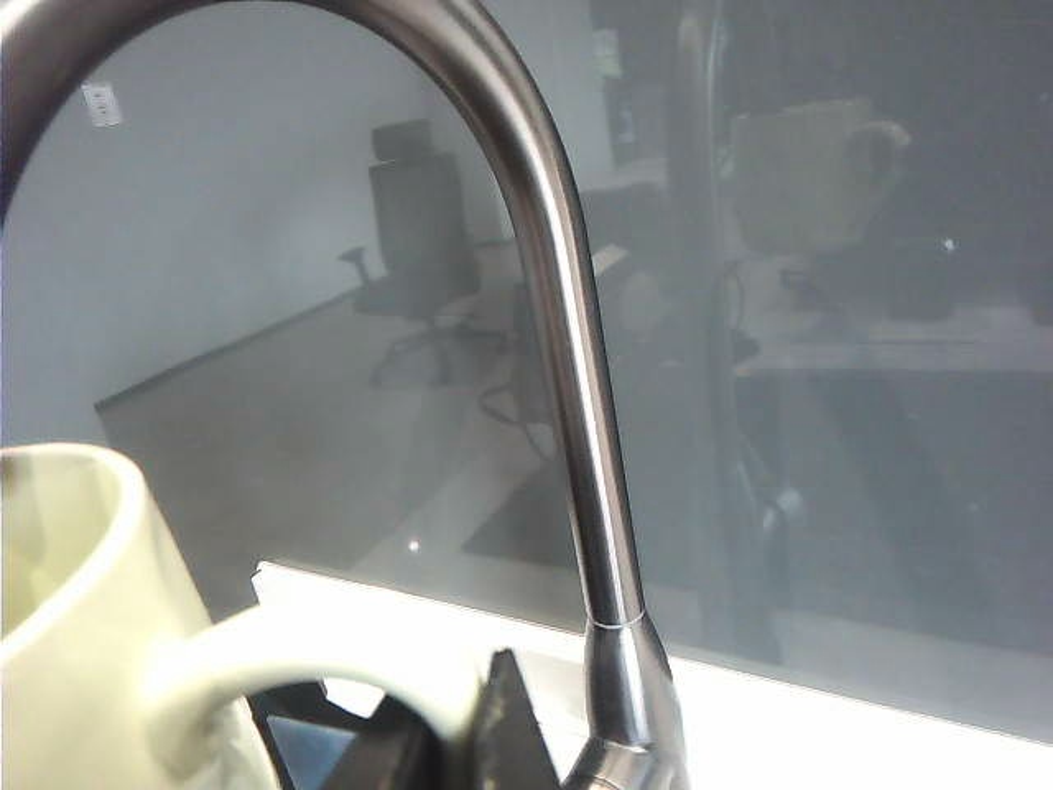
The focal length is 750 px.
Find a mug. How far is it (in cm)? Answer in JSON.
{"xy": [816, 168], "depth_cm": 26.9}
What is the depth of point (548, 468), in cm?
38.6
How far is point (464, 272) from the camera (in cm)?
36.1
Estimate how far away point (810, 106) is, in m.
0.261
